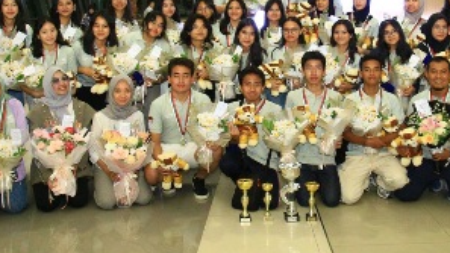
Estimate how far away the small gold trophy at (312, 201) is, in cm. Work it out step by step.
Edge pixels: (312, 181), (312, 221)
True span ≈ 29.1 cm
Apparent span = 221 - 181 = 40 px
Focal length ≈ 620 px
Distance = focal length * true span / apparent span = 620 * 29.1 / 40 = 451.1 cm
